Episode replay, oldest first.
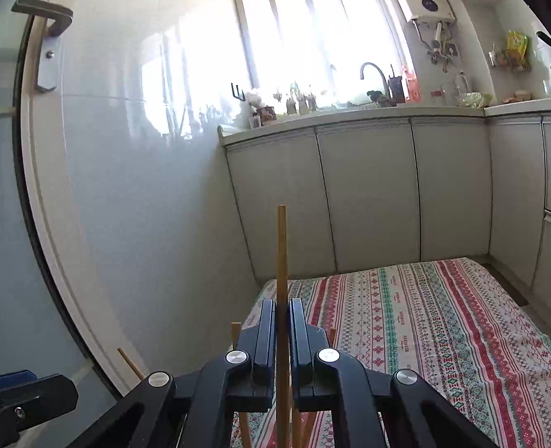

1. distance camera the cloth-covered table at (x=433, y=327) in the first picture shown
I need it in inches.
It's about 14.3 inches away.
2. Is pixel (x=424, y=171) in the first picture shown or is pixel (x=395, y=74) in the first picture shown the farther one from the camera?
I think pixel (x=395, y=74) in the first picture shown.
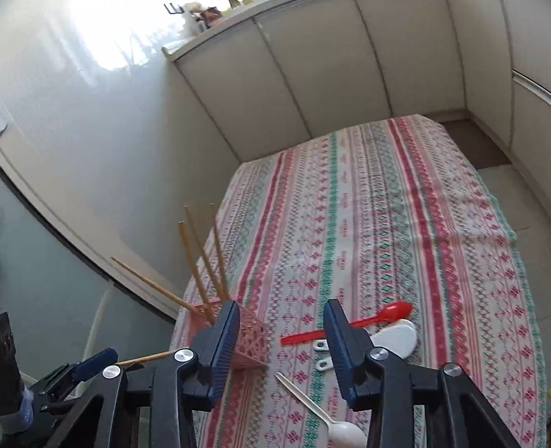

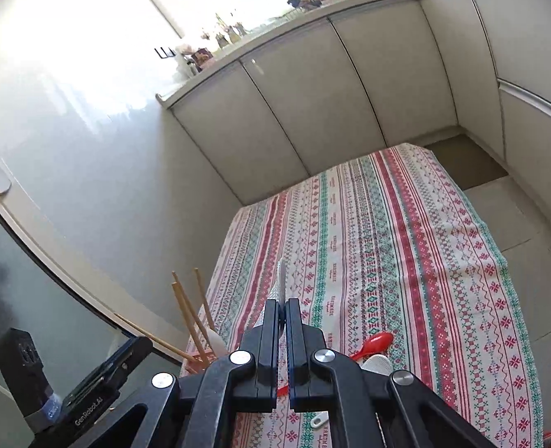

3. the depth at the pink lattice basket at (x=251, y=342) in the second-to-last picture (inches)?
The camera is 12.1 inches from the pink lattice basket at (x=251, y=342) in the second-to-last picture.
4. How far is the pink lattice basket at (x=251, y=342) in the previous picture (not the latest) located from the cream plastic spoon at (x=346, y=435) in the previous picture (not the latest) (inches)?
Roughly 6.9 inches.
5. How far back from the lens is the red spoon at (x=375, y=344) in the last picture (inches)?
I'd estimate 11.6 inches.
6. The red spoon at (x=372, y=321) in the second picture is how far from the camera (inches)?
That's 11.7 inches.
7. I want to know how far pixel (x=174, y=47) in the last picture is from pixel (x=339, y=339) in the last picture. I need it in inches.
Close to 67.0 inches.
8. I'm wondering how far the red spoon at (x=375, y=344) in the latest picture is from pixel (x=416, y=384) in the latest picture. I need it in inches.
The distance is about 11.0 inches.
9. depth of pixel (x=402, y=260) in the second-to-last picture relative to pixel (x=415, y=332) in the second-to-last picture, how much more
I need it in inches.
Pixel (x=402, y=260) in the second-to-last picture is 3.4 inches farther back.
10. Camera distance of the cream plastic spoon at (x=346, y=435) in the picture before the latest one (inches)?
I'd estimate 8.2 inches.
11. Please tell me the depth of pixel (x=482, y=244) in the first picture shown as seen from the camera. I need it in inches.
36.0 inches, roughly.
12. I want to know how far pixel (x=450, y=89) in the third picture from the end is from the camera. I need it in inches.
Pixel (x=450, y=89) in the third picture from the end sits about 42.8 inches away.
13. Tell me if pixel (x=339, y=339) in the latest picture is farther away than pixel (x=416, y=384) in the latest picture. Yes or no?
Yes
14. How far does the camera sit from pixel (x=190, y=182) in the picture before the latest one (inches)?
That's 36.4 inches.
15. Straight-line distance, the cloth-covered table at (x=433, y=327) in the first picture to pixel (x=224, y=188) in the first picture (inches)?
35.6 inches or so.
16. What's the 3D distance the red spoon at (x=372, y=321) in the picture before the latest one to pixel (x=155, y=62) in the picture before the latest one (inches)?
It comes to 44.7 inches.
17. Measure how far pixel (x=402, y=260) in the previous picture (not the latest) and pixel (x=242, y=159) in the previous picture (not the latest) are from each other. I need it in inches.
They're about 43.8 inches apart.
